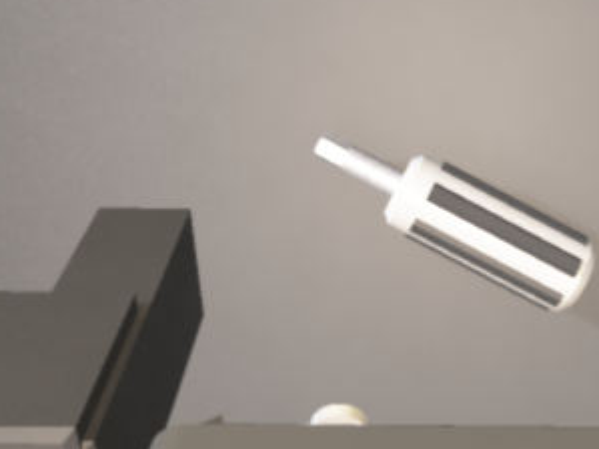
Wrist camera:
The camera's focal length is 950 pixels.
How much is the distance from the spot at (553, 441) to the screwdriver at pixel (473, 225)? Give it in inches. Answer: 9.7 inches
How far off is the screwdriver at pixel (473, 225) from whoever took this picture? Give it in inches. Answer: 12.3 inches
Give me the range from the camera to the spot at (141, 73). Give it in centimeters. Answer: 35.0 centimeters
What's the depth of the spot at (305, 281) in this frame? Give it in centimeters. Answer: 35.3 centimeters
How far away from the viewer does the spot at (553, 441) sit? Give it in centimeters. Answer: 6.9 centimeters
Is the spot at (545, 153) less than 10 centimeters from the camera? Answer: nope
